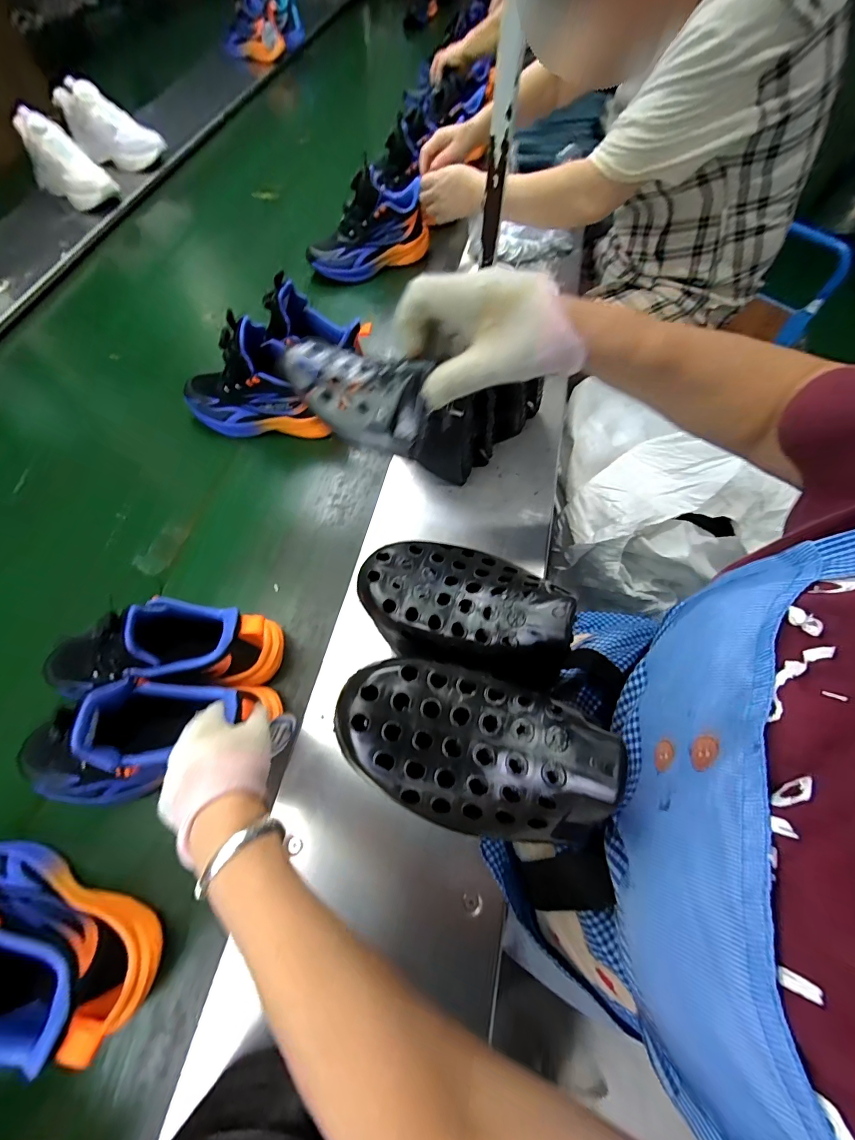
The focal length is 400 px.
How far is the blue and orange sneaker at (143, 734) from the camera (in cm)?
36.6
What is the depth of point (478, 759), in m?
0.180
